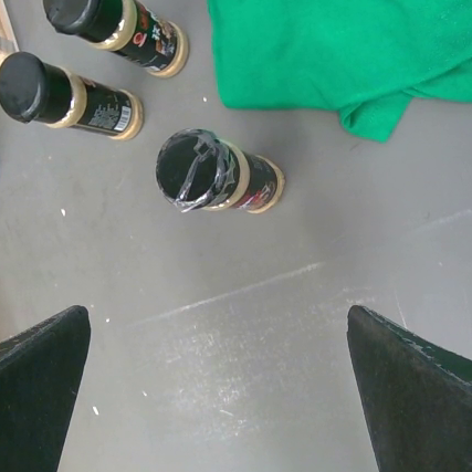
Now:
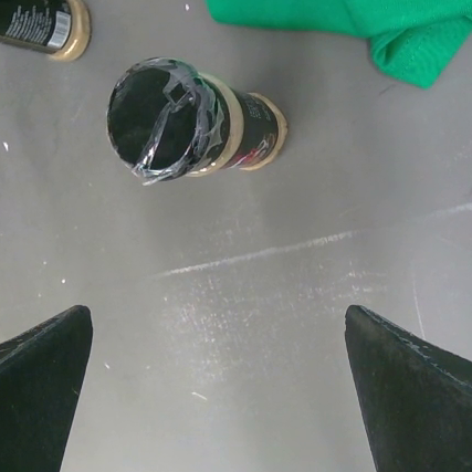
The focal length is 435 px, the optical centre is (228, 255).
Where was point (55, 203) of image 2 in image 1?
[102, 255]
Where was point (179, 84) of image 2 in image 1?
[204, 143]
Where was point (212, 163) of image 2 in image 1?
[227, 199]
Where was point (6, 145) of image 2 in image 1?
[63, 211]
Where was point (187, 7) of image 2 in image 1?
[205, 99]
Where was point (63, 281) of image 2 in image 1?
[107, 320]
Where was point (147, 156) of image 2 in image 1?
[184, 192]
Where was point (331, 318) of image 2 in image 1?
[332, 329]
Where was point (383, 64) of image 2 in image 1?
[349, 127]
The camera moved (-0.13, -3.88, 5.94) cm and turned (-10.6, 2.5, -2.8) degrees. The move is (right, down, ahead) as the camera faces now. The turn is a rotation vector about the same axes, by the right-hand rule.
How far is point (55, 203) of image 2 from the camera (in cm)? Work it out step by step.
Match in image 1: (102, 255)
Lens distortion: small
Without the rotation = (102, 255) rotated by (10.6, -2.5, 2.8) degrees = (81, 166)
Parallax in y = 166 - 203 = -37 px
Pixels from centre = 166 - 255 = -89 px
Depth = (focal length · move down - pixels from centre · move ahead) / parallax = (435 · (-3.88) - (-89) · 5.94) / (-37) = (-1687.8 - (-528.66)) / (-37) = -1159.14 / (-37) = 31.3 cm
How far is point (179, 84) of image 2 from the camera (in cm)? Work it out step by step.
Match in image 1: (204, 143)
Lens distortion: small
Without the rotation = (204, 143) rotated by (10.6, -2.5, 2.8) degrees = (191, 50)
Parallax in y = 50 - 84 = -34 px
Pixels from centre = 50 - 255 = -205 px
Depth = (focal length · move down - pixels from centre · move ahead) / parallax = (435 · (-3.88) - (-205) · 5.94) / (-34) = (-1687.8 - (-1217.7)) / (-34) = -470.1 / (-34) = 13.8 cm
